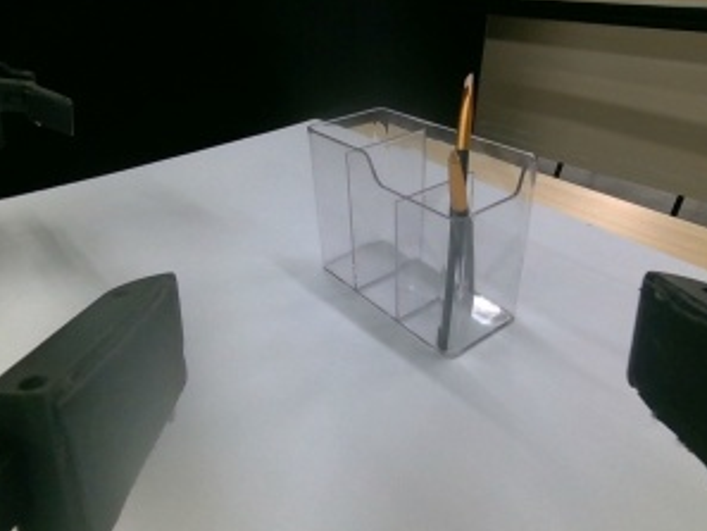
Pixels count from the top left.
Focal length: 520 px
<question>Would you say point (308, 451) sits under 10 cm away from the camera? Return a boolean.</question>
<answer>false</answer>
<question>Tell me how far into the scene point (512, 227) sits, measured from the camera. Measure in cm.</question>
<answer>I'd say 25.8 cm.</answer>
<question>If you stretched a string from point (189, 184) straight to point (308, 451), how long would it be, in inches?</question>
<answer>It's about 13.7 in.</answer>
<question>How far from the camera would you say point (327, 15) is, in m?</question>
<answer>It's about 1.494 m away.</answer>
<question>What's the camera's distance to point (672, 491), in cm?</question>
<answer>20.3 cm, roughly.</answer>
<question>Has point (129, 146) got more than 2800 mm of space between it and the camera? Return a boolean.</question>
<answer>false</answer>
